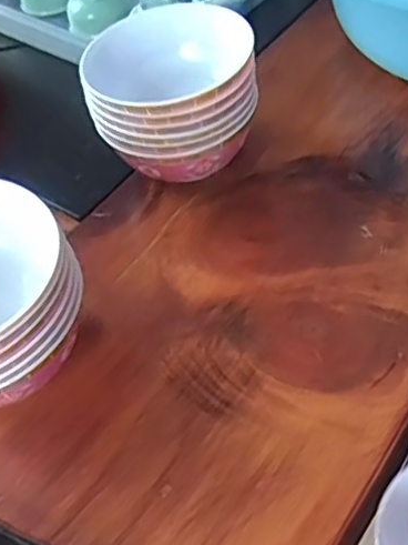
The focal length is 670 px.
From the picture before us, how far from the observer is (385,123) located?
0.498 metres

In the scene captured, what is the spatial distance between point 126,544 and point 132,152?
236 millimetres

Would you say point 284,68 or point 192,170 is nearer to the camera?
point 192,170

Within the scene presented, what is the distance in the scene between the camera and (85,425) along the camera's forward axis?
38.4 centimetres

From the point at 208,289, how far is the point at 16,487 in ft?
0.508

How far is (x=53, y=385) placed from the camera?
1.322 feet

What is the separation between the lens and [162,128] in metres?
0.420

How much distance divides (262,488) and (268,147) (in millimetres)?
259

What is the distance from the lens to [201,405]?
1.234 ft

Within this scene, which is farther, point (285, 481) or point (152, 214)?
point (152, 214)

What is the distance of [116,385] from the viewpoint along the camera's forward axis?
0.395 meters

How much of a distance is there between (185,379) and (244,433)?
0.049m

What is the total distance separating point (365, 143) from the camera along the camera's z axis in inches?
19.12

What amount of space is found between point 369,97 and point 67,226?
0.253 meters

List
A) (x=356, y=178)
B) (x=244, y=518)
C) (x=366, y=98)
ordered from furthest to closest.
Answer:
1. (x=366, y=98)
2. (x=356, y=178)
3. (x=244, y=518)

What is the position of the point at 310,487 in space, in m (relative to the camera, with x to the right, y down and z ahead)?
(0.054, 0.107, 0.338)

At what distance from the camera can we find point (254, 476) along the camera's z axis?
34.6 centimetres

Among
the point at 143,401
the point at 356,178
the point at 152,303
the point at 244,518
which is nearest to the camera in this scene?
the point at 244,518

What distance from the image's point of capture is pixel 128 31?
1.531 ft

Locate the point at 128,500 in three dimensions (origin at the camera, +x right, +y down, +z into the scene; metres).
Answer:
(-0.038, 0.115, 0.350)

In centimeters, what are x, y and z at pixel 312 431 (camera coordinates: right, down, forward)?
(5.7, 8.3, 35.5)

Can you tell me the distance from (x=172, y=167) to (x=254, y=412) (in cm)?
17.3

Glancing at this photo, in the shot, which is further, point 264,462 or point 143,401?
point 143,401
